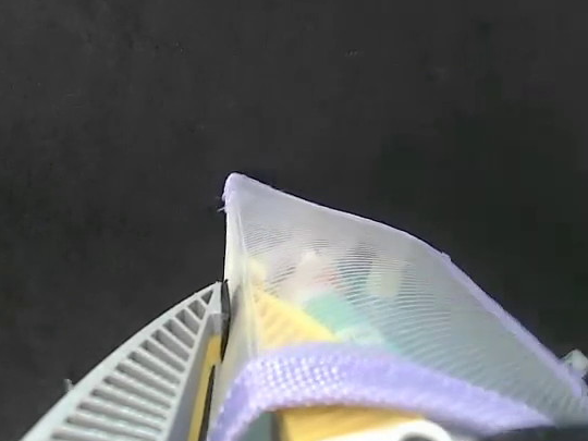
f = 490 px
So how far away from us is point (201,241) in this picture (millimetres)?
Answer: 277 millimetres
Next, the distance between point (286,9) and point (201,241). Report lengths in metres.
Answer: 0.143 metres
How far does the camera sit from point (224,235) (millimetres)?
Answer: 270 millimetres
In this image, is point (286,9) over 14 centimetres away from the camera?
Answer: Yes
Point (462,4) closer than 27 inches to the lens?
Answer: Yes
